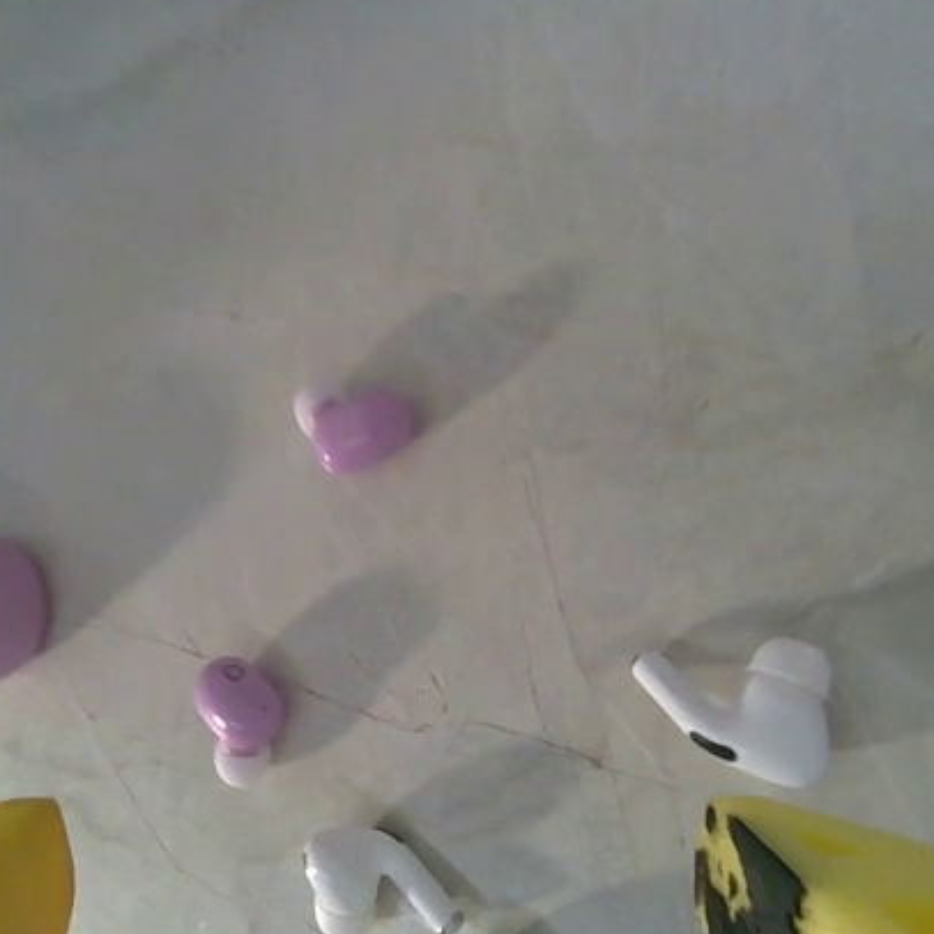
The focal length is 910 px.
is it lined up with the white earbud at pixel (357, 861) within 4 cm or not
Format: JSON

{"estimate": false}

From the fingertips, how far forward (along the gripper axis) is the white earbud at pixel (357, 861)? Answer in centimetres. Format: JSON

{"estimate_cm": 6.2}

